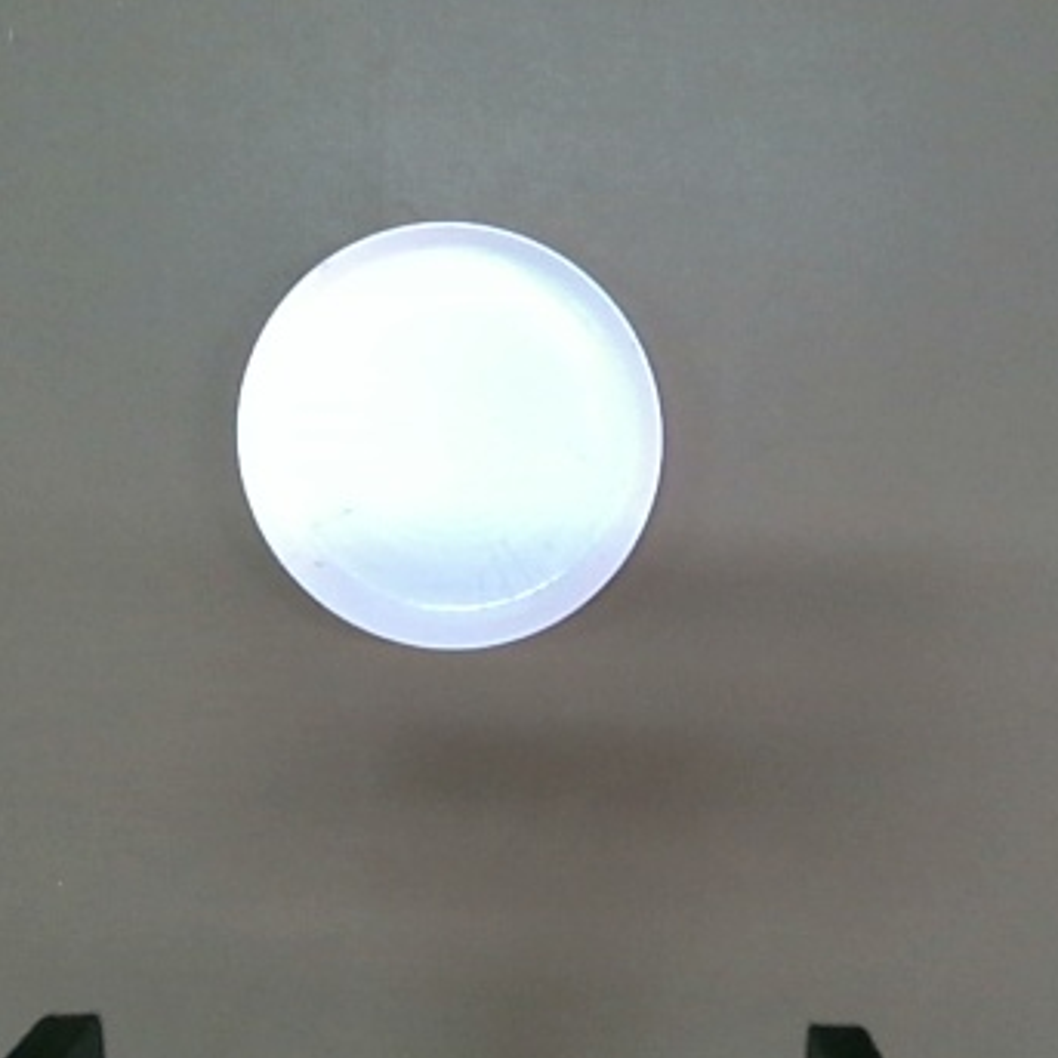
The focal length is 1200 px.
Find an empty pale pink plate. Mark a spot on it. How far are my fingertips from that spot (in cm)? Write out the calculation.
Where the fingertips would meet: at (465, 1053), depth: about 16.4 cm
Empty pale pink plate: at (448, 436), depth: about 53.1 cm
Forward = object depth - fingertip depth = 53.1 - 16.4 = 36.7 cm
Right of the fingertips: about -3.2 cm
Down from the fingertips: about -14.1 cm
Straight-line distance = sqrt(forward^2 + right^2 + down^2) = sqrt(36.7^2 + (-3.2)^2 + (-14.1)^2) = 39.4 cm
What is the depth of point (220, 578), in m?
0.554
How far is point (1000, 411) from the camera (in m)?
0.531
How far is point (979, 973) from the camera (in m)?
0.597
